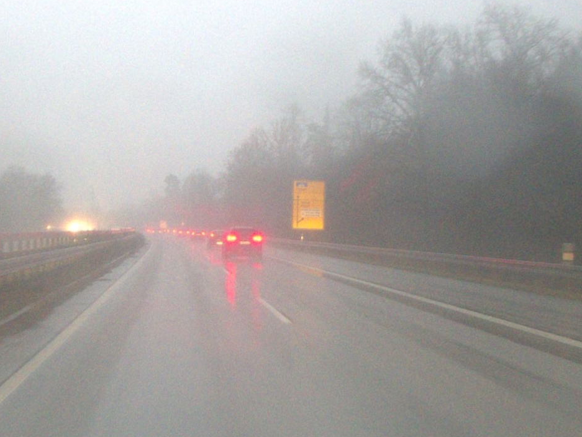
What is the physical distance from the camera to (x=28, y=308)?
16553mm

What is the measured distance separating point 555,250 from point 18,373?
19.1m

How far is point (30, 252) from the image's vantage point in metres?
25.5

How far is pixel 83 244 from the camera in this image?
40617mm

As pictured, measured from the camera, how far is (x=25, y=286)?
69.2 feet

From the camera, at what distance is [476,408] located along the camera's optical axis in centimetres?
902

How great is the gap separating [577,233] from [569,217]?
1.36ft

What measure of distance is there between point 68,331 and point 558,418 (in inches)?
315

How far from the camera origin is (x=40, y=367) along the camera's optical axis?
1108cm

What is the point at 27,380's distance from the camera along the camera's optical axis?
991 centimetres

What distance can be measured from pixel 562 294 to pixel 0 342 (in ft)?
57.5

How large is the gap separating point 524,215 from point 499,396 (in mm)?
34177

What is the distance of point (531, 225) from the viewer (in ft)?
141

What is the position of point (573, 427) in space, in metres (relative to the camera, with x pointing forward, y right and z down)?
(8.14, 2.22, 1.58)

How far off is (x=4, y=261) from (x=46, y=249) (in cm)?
705

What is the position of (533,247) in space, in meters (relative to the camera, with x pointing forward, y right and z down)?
(26.91, 6.32, 0.73)

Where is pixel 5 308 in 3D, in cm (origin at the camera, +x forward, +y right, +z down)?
(1732, -503, 151)

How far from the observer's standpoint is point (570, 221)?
26737 mm
